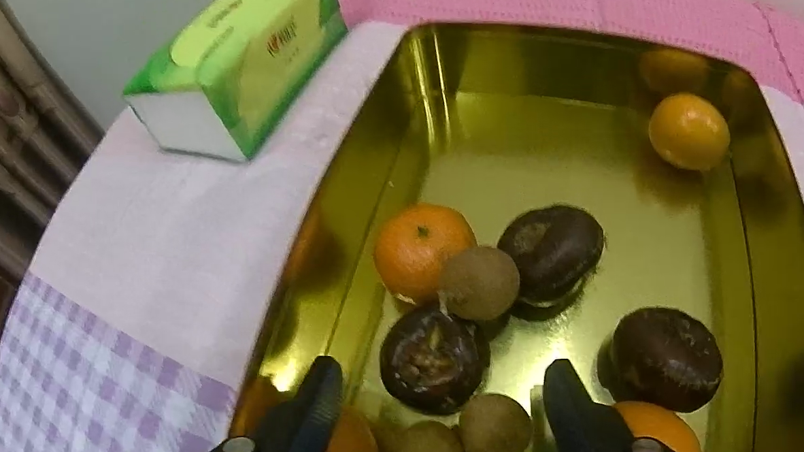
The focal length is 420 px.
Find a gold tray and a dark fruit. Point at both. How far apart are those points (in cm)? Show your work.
Gold tray: at (780, 271), depth ≈ 12.6 cm
Dark fruit: at (434, 359), depth ≈ 13.7 cm
Offset in the image plane ≈ 13.9 cm
Depth offset = 13.7 - 12.6 = 1.1 cm
Total distance = sqrt(offset in the image plane^2 + depth offset^2) = sqrt(13.9^2 + 1.1^2) = 13.9 cm
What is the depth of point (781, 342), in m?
0.118
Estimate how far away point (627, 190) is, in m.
0.184
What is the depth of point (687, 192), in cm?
17.9
